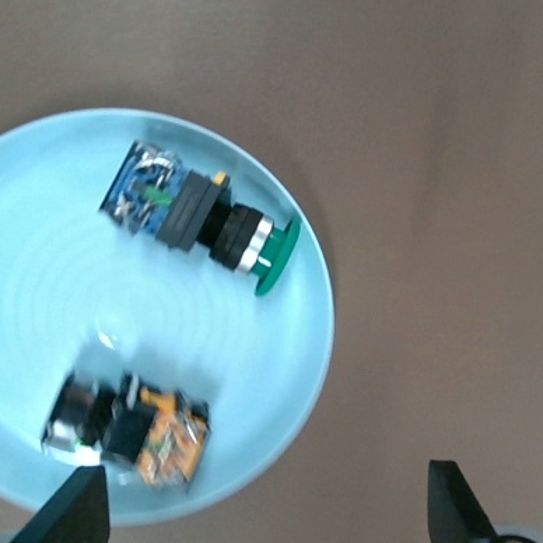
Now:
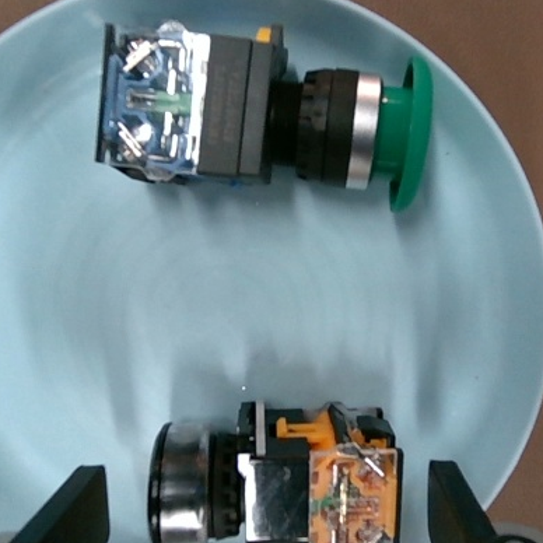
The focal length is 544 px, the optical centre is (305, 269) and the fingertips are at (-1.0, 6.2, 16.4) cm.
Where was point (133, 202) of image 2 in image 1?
[102, 228]
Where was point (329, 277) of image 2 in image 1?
[206, 316]
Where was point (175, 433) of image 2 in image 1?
[78, 376]
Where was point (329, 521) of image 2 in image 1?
[152, 456]
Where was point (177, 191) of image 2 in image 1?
[133, 232]
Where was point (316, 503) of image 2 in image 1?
[149, 443]
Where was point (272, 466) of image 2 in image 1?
[132, 414]
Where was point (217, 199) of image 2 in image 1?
[157, 247]
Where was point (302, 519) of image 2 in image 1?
[137, 449]
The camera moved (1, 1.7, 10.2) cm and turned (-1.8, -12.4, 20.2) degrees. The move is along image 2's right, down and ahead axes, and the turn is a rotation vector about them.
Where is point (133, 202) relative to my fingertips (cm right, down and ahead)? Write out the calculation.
Same point in image 1: (102, 228)
Lens distortion: small
Corrected for the turn = (102, 228) rotated by (1.8, 12.4, -20.2) degrees = (221, 263)
Parallax in x = 221 − 133 = 88 px
Pixels from centre = 221 − 305 = -84 px
Depth = (focal length × move right − pixels from centre × move ahead) ÷ parallax = (544 × 1 − (-84) × 10.2) ÷ 88 = (544 − (-856.8)) ÷ 88 = 1400.8 ÷ 88 = 15.9 cm
Right of the camera = (x − centre x) × depth ÷ focal length = (133 − 305) × 15.9 ÷ 544 = -5.0 cm
Down from the camera = (y − centre y) × depth ÷ focal length = (202 − 269) × 15.9 ÷ 544 = -2.0 cm
From the fingertips = (right, down, depth) − fingertips = (-5.0, -2.0, 15.9) − (-1.0, 6.2, 16.4) = (-4.0, -8.2, -0.5) cm
Between the fingers? no
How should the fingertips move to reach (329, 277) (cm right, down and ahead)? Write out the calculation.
Same point in image 1: (206, 316)
Lens distortion: small
Corrected for the turn = (206, 316) rotated by (1.8, 12.4, -20.2) degrees = (341, 309)
Parallax in y = 309 − 277 = 32 px
Pixels from centre = 309 − 269 = 40 px
Depth = (focal length × move down − pixels from centre × move ahead) ÷ parallax = (544 × 1.7 − 40 × 10.2) ÷ 32 = (924.8 − 408) ÷ 32 = 516.8 ÷ 32 = 16.1 cm
Right of the camera = (x − centre x) × depth ÷ focal length = (329 − 305) × 16.1 ÷ 544 = 0.7 cm
Down from the camera = (y − centre y) × depth ÷ focal length = (277 − 269) × 16.1 ÷ 544 = 0.2 cm
From the fingertips = (right, down, depth) − fingertips = (0.7, 0.2, 16.1) − (-1.0, 6.2, 16.4) = (1.7, -6.0, -0.3) cm
Between the fingers? no
